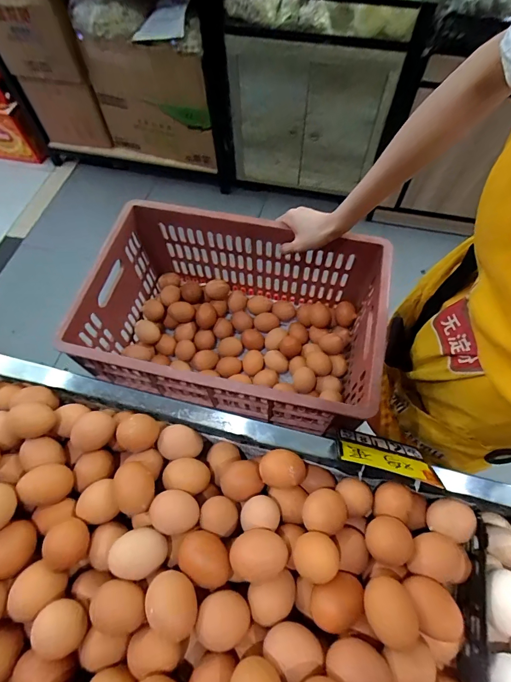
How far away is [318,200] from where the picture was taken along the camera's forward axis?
5.353 feet

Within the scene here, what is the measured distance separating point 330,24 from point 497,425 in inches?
48.73

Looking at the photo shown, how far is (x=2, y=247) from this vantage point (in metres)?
1.547

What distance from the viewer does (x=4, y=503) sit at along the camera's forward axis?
35.8cm

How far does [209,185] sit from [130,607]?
67.44 inches

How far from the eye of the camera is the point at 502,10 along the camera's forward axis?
3.047 feet

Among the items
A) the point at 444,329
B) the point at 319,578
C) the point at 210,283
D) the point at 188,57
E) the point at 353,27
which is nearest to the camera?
the point at 319,578

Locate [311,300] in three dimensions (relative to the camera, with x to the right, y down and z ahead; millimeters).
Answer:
(120, -86, 751)

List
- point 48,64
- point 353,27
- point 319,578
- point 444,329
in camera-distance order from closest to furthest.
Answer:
point 319,578 → point 444,329 → point 353,27 → point 48,64

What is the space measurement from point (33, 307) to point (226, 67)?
1.240m

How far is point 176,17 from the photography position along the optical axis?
1.183 metres

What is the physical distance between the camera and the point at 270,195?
1710 mm

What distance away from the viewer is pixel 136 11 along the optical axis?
1272mm

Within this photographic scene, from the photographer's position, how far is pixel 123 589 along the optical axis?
32.5cm

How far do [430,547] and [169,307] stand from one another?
575 mm

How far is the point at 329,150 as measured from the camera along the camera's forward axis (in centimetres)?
145.6

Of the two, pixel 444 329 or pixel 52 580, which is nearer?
pixel 52 580

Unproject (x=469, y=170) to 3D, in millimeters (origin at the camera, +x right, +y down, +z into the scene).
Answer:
(749, -598, 1237)

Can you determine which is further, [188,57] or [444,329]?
[188,57]

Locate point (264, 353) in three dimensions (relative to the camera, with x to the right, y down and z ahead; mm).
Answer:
(18, 26, 752)

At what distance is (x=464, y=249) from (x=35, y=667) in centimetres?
66.3

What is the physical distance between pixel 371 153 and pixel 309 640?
1502 millimetres

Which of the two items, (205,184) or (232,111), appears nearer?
(232,111)
